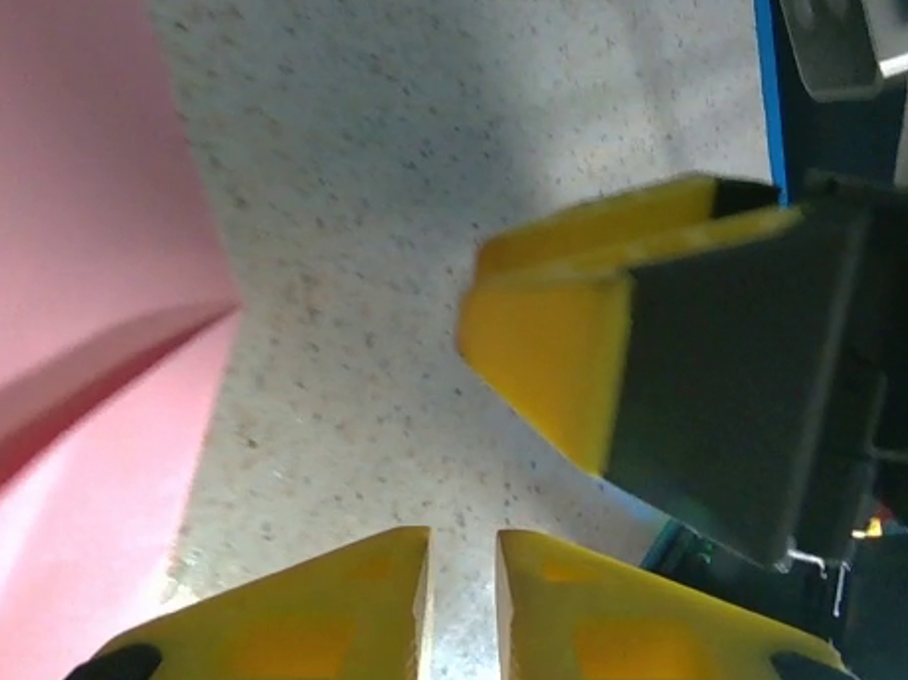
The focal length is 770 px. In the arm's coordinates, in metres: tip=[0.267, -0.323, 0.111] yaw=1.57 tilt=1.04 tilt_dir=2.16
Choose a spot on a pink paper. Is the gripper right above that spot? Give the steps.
Pink paper: at (28, 299)
Where the gripper would land: (54, 467)
Gap right in the image ≈ -0.006 m
Gap up in the image ≈ 0.033 m
Image right, in the arm's axes = (cos(yaw), sin(yaw)) = (cos(1.57), sin(1.57)) = (0.001, 1.000)
Image up, in the arm's axes = (-sin(yaw), cos(yaw)) = (-1.000, 0.001)
Move = gap right × image right + gap up × image up = -0.006 × (0.001, 1.000) + 0.033 × (-1.000, 0.001) = (-0.033, -0.006) m
Goal = tip + move = (0.267, -0.323) + (-0.033, -0.006) = (0.234, -0.329) m
Distance to move = √((-0.033)² + (-0.006)²) = 0.034 m
Lined up (within 0.02 m)? 0.034 ≥ 0.02, so no
